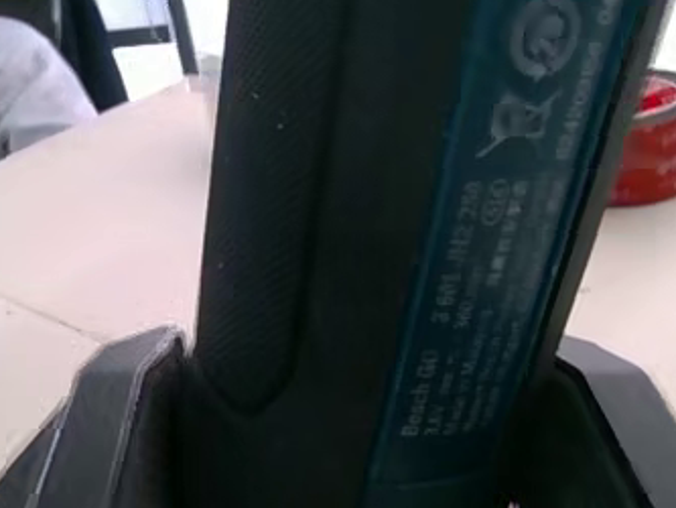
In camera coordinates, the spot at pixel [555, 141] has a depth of 6cm.
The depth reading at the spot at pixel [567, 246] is 7cm.
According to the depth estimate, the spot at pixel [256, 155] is 7cm from the camera.
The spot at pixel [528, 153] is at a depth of 6cm.
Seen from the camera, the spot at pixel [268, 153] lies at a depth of 7cm.
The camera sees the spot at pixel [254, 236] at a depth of 7cm.
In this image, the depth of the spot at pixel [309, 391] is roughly 7cm.
